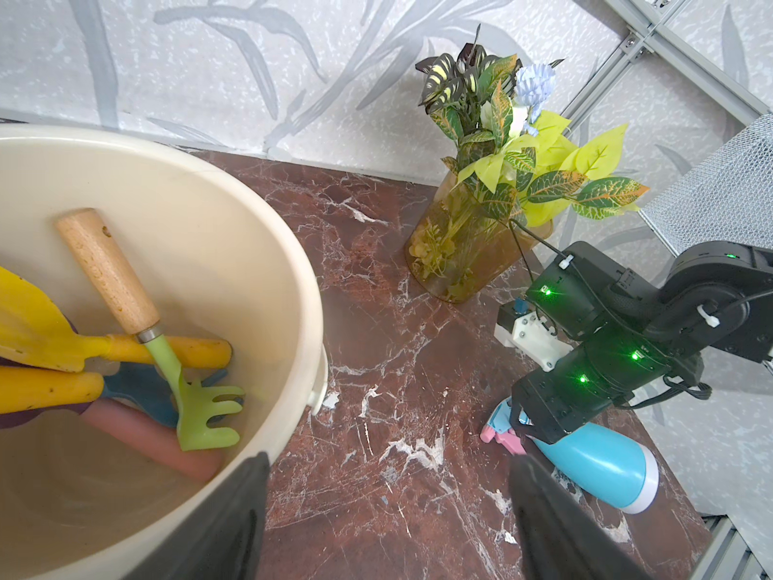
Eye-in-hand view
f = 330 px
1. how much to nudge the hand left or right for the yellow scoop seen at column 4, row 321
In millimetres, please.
Left 201 mm.
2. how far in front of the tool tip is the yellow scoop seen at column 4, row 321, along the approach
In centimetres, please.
Roughly 8.2 cm.
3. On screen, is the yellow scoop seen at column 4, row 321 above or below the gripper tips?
Above.
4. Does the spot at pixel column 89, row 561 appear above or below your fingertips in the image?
Below.
